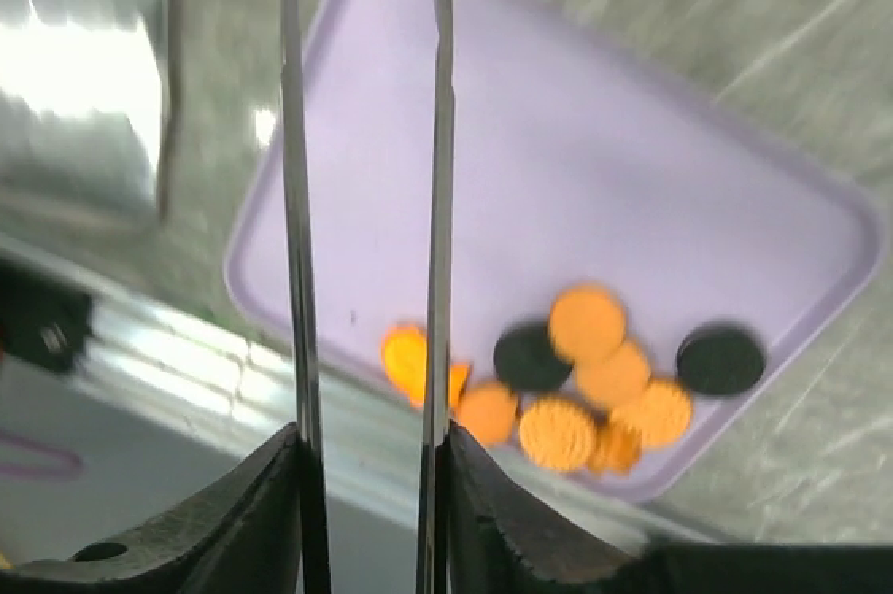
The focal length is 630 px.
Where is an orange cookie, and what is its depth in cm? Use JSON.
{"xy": [555, 428], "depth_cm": 37.4}
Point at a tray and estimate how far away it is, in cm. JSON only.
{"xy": [601, 173], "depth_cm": 32.1}
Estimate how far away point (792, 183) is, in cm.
31.1
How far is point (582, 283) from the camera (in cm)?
35.0
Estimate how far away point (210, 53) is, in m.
0.323
